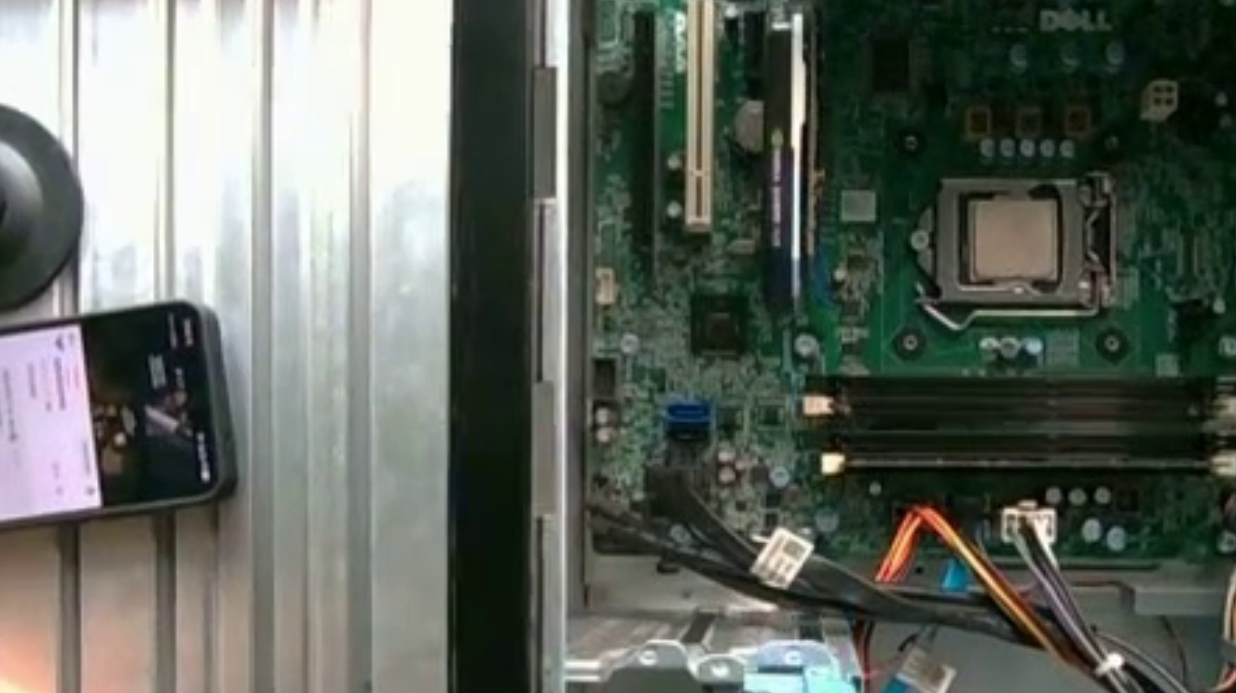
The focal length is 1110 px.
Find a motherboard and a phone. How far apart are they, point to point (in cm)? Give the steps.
Motherboard: pixel (921, 219), depth ≈ 41.2 cm
Phone: pixel (82, 414), depth ≈ 42.7 cm
Difference across the image ≈ 33.2 cm
Depth difference = 42.7 - 41.2 = 1.5 cm
Distance = sqrt(difference across the image^2 + depth difference^2) = sqrt(33.2^2 + 1.5^2) = 33.2 cm
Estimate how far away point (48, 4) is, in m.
0.441
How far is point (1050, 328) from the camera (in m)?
0.411
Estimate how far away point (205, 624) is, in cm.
43.7
